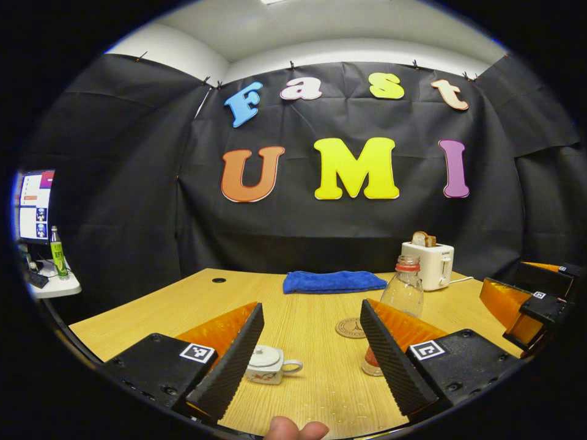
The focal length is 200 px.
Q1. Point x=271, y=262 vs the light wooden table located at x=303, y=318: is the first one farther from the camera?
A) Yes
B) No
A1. A)

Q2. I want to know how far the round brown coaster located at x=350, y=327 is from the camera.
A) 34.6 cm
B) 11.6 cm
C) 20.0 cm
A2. A)

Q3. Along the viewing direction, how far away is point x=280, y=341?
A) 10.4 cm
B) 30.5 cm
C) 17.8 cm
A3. B)

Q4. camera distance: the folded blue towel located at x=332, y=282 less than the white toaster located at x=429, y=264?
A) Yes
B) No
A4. B)

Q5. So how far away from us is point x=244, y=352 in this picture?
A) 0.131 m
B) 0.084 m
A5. B)

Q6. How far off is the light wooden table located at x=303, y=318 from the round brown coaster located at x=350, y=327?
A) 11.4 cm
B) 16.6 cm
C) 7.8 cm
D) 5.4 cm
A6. A)

